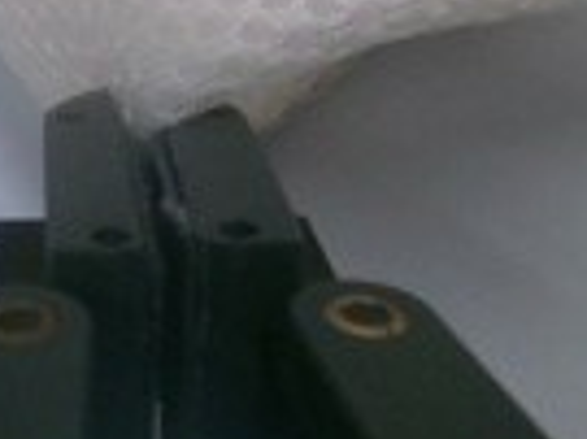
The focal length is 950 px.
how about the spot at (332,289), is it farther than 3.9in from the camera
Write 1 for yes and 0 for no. 0
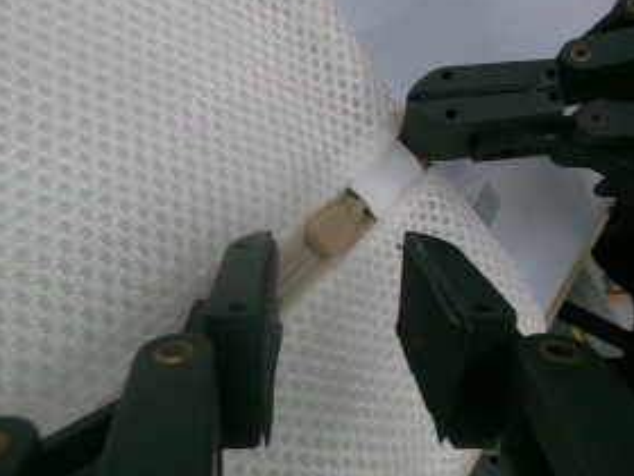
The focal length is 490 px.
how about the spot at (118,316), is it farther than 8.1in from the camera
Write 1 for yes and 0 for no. 0
